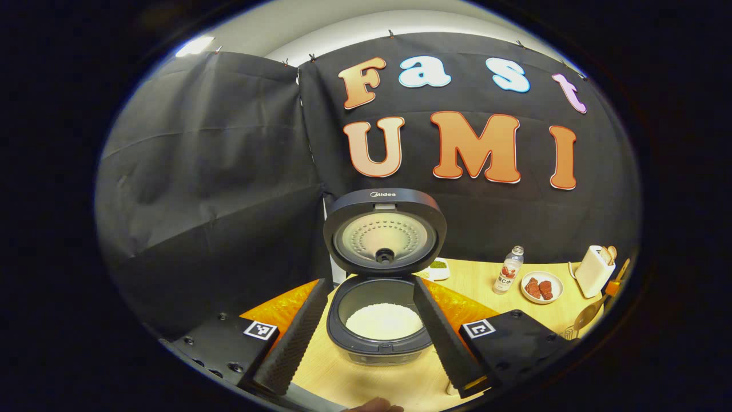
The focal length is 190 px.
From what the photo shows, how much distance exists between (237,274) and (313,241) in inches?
21.44

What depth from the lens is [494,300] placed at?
409mm

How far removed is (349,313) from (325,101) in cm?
118.3

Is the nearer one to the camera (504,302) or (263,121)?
(504,302)

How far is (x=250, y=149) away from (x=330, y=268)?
106.5 cm

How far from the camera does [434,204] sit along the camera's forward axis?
27.5 cm

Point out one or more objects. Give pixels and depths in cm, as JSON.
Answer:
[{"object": "cooker", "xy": [381, 320], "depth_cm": 38.0}]

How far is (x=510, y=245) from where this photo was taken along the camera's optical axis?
0.609 metres

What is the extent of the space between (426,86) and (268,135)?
2.596 ft

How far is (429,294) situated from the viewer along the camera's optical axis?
11.7 cm

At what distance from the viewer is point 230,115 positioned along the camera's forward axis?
532 millimetres

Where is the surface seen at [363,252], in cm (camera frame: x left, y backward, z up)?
(0.9, -39.6, -10.8)

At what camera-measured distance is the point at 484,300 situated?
42.3 centimetres

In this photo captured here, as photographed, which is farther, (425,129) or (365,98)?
(365,98)

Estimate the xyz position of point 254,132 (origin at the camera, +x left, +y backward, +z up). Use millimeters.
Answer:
(531, -671, 411)

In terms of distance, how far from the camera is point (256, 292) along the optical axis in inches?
26.12

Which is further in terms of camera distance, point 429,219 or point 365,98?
point 365,98

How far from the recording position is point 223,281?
0.511 metres
